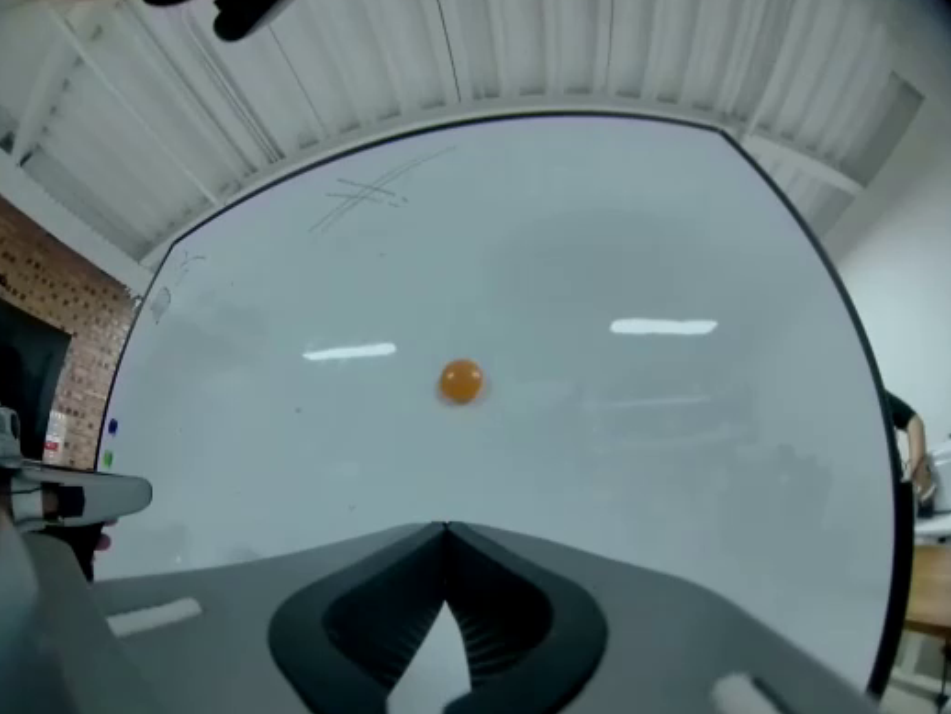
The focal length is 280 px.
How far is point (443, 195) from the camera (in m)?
0.30
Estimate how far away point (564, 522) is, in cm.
15.6
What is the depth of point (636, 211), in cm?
23.8
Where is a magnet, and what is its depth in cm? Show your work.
Position in the image: (461, 380)
Opposite edges: (460, 358), (460, 404)
Apparent span = 404 - 358 = 46 px
True span ≈ 3.5 cm
Depth = focal length * true span / apparent span = 280 * 3.5 / 46 = 21.3 cm
